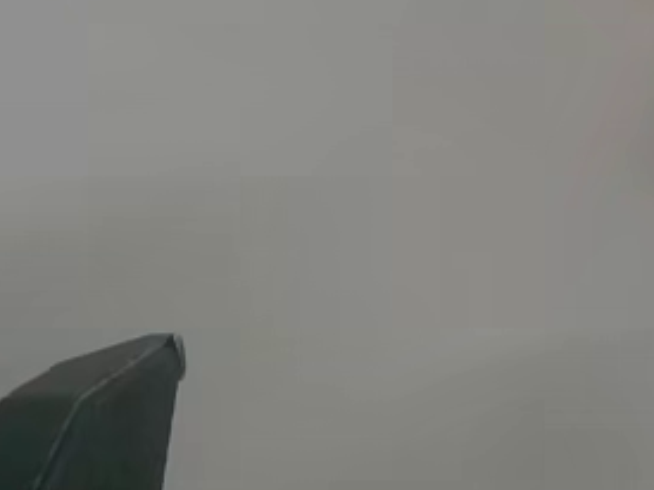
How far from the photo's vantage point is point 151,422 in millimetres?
91

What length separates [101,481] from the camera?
0.07m

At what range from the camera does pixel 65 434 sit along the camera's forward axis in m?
0.07

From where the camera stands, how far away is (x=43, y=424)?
0.07m
